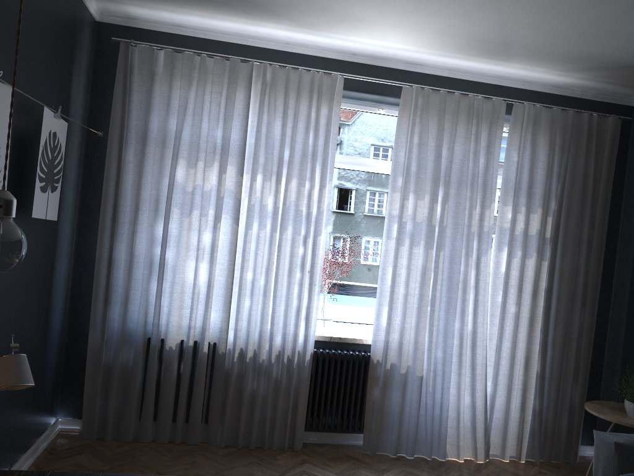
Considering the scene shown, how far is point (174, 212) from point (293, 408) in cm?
168

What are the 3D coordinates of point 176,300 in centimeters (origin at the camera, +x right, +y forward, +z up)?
(-99, 388, -38)

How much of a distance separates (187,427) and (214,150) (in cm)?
200

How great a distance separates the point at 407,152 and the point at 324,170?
0.64 m

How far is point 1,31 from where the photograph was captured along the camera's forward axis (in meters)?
2.47

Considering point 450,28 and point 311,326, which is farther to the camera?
point 311,326

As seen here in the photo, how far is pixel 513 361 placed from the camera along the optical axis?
427 cm

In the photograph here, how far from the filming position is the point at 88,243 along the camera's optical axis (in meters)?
3.96

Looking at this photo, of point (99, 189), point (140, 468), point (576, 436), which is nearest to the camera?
point (140, 468)

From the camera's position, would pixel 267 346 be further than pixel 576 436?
No

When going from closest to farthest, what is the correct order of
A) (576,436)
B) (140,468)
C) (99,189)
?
(140,468), (99,189), (576,436)

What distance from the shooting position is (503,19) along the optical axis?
130 inches

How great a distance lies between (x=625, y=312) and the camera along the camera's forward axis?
444 cm

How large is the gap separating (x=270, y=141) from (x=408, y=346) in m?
1.83

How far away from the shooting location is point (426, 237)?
4.16m

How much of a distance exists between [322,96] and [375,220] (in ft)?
3.59

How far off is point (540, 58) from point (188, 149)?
2.57m

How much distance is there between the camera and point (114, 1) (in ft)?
12.0

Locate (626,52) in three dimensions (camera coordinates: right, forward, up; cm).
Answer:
(203, 360, 127)

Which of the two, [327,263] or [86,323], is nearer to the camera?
[86,323]

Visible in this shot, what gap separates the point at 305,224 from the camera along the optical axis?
13.1 feet

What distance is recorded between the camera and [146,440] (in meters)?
3.89

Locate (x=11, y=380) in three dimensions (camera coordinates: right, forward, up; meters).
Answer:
(-0.86, 1.54, -0.38)
